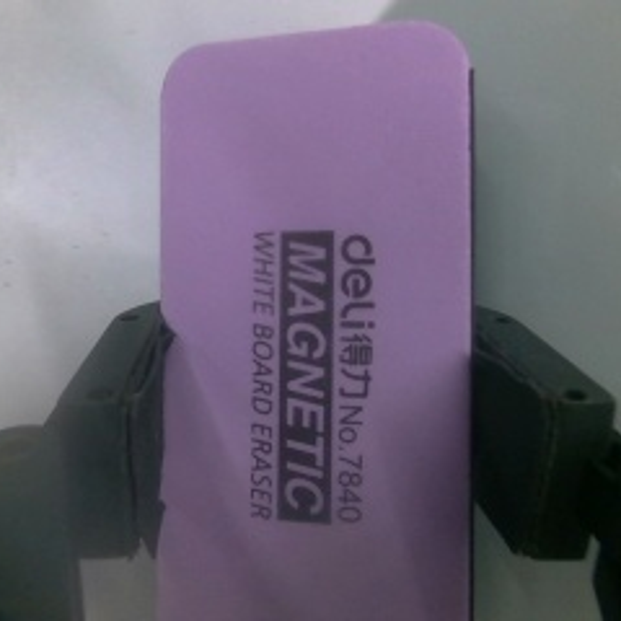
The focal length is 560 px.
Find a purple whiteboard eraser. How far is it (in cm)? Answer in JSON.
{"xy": [316, 128], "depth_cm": 8.5}
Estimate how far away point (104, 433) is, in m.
0.07
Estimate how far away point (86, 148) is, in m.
0.19
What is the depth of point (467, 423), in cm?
8.0
